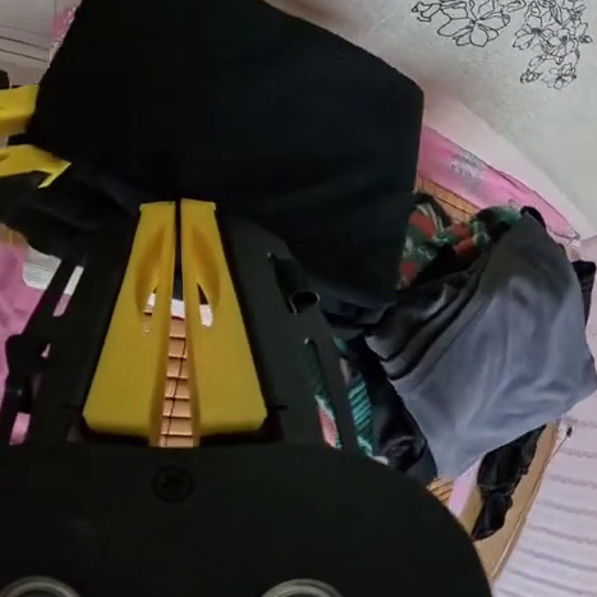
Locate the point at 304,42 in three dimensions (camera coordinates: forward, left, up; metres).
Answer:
(0.169, -0.013, 0.139)

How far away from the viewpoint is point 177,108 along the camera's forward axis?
145 mm

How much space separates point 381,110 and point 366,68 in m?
0.027

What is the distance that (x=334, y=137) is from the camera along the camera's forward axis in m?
0.187

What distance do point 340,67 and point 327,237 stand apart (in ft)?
0.326

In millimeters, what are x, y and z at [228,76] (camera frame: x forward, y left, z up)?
(153, 30, 110)

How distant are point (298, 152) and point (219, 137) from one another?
44 mm

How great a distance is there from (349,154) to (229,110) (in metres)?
0.073

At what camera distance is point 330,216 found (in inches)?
7.50

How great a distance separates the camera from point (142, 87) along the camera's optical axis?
0.136 metres

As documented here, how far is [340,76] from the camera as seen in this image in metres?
0.184

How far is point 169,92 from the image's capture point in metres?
0.142

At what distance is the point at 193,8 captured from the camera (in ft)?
0.453

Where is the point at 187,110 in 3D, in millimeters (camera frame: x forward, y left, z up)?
(147, 49, 88)

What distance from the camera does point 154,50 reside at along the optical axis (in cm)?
13.5

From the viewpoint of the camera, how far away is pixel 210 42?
0.146 meters

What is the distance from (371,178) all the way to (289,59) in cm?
8.1
